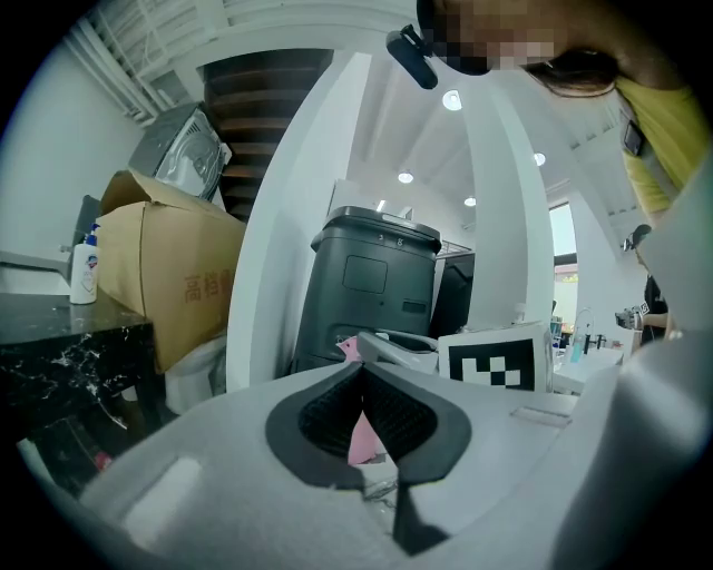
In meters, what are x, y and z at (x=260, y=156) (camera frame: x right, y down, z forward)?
(-1.040, -1.338, 1.382)

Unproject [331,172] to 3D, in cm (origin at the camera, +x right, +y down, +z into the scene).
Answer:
(-23.1, -94.4, 127.3)

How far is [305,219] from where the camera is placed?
0.861 metres

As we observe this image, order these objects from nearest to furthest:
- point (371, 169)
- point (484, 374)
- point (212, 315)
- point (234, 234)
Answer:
point (484, 374), point (212, 315), point (234, 234), point (371, 169)

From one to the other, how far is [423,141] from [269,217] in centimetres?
632.8

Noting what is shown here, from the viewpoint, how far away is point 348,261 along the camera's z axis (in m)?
0.607

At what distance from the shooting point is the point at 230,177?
4.984 feet

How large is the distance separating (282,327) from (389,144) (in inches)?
256.80

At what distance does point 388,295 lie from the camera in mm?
621

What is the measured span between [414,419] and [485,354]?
0.055 metres

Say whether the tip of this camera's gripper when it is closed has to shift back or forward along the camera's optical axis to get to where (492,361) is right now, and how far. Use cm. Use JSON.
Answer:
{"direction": "back", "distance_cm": 3.4}

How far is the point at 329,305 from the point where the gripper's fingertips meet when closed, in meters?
0.506

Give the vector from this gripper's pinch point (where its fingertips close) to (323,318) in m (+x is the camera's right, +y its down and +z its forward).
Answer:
(-0.136, 0.080, 0.492)

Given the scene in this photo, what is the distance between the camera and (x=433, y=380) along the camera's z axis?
0.077 metres

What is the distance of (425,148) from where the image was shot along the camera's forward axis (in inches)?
180.19

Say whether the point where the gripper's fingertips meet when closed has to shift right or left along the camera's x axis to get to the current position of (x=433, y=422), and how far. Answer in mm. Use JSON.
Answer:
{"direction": "right", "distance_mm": 22}

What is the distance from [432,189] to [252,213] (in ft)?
23.170

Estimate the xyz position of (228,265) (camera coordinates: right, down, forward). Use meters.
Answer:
(-0.531, -0.071, 0.590)

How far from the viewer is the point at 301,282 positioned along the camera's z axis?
106.9 centimetres

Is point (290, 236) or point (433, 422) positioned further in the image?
point (290, 236)

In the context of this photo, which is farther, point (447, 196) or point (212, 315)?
point (447, 196)

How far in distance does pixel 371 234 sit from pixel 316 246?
0.237 m

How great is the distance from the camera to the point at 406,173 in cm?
509.0

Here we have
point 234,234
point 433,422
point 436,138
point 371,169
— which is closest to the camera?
point 433,422

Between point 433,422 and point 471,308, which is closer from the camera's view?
point 433,422

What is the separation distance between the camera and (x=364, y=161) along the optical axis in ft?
17.113

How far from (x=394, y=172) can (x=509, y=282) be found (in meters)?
6.461
